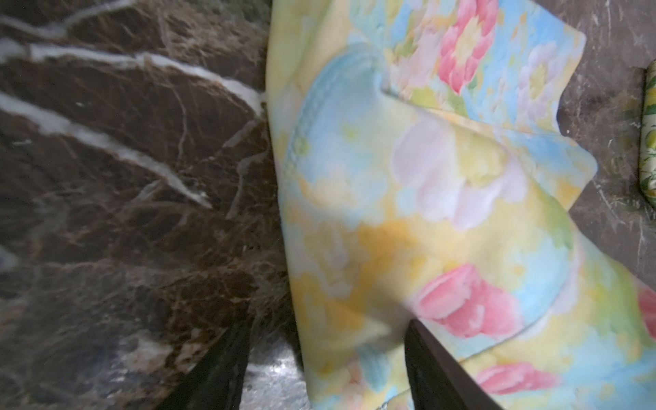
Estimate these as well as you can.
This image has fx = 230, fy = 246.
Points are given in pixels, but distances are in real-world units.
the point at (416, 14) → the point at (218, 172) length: 115 millimetres
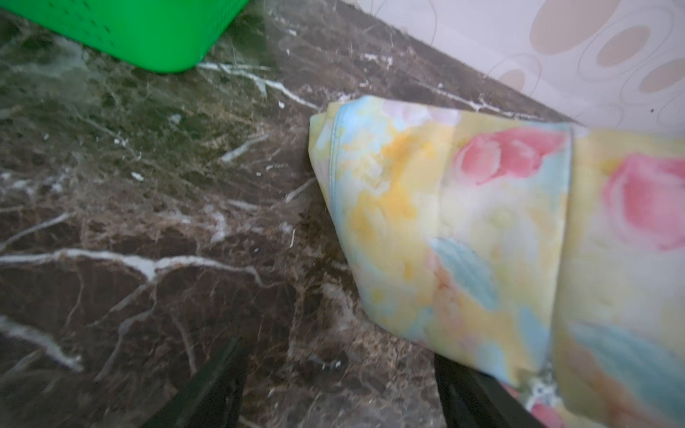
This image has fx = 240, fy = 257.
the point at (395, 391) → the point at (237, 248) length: 133 millimetres
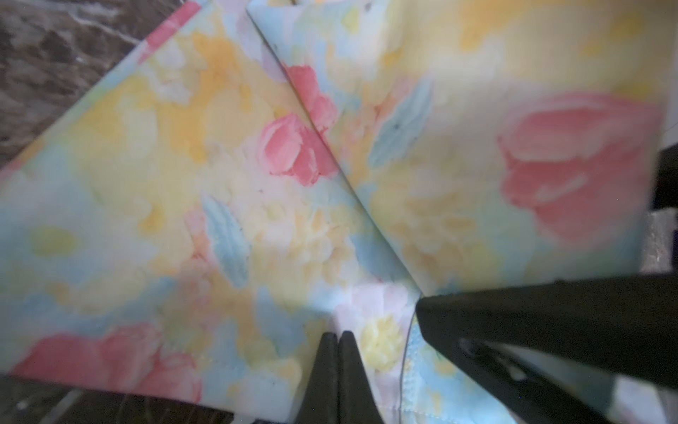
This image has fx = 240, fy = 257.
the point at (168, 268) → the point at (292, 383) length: 55 millimetres
